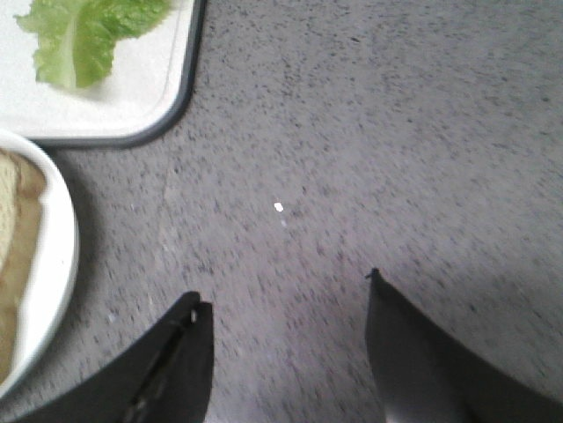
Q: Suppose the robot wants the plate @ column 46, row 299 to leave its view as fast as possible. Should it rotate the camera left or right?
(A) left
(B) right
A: (B) right
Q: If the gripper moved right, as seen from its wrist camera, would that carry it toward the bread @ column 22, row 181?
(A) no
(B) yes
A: (A) no
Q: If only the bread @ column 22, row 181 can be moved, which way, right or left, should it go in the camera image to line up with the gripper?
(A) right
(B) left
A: (A) right
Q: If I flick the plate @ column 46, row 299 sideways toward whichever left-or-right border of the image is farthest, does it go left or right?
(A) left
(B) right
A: (B) right
